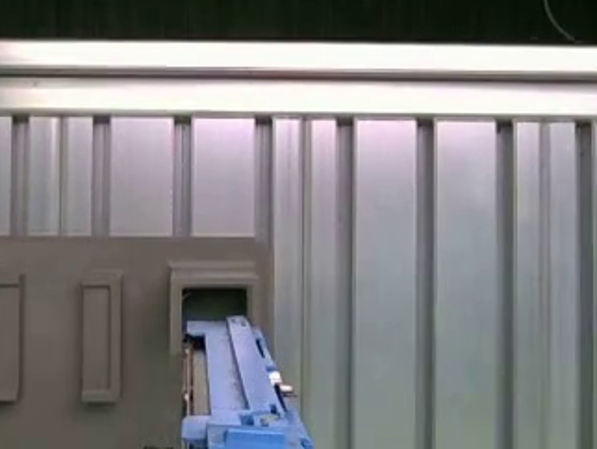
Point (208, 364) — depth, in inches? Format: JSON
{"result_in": 8}

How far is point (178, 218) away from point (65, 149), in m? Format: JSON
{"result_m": 0.06}

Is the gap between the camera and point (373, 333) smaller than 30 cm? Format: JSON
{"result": false}

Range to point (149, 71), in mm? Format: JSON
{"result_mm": 347}

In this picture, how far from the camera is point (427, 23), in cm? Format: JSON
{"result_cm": 119}

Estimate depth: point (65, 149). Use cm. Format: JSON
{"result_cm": 34}

